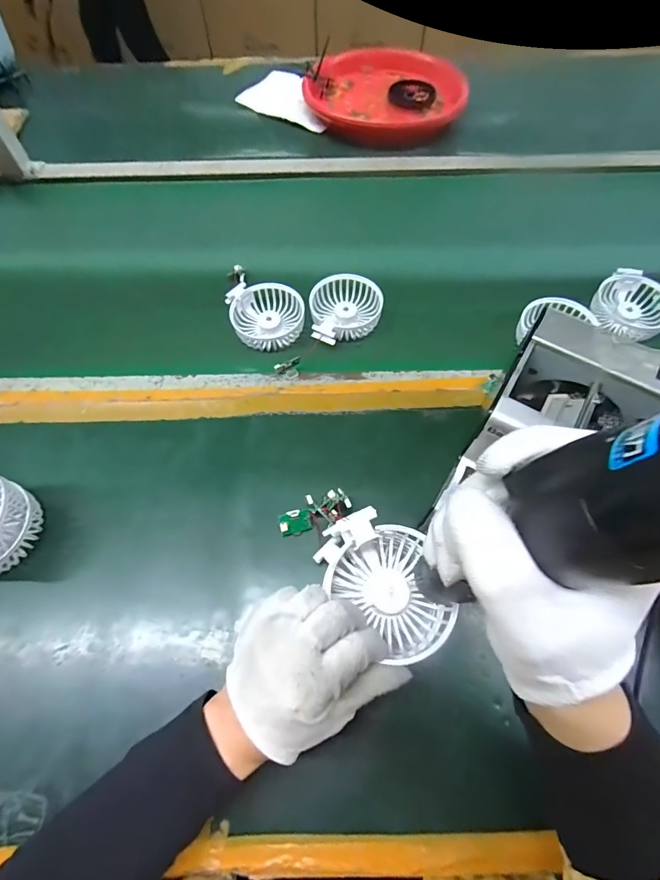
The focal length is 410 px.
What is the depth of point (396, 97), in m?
0.733
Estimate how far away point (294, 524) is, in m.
0.395
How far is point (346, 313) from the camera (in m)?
0.502
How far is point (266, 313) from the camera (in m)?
0.502
